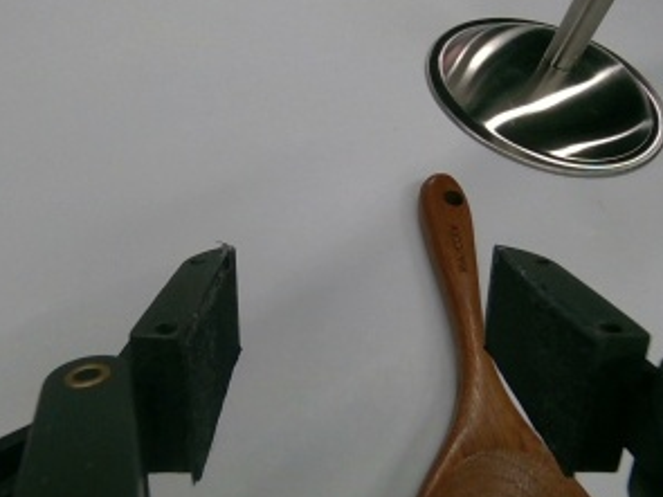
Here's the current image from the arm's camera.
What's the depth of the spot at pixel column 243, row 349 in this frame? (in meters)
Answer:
0.188 m
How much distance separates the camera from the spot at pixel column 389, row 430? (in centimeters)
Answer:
17.7 cm
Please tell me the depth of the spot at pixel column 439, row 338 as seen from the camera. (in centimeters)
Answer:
20.2 cm
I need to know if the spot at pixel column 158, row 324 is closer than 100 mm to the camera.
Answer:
yes
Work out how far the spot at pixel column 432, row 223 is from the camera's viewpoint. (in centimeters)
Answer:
22.3 cm
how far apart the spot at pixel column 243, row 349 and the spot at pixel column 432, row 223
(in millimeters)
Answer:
101 mm
